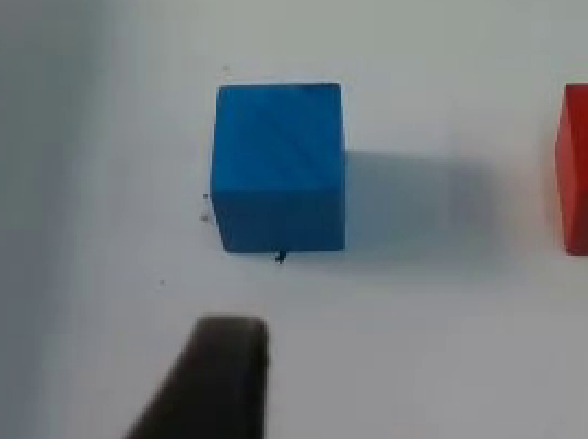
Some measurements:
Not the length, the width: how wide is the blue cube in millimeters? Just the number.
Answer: 49
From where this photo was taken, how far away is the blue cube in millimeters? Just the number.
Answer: 504
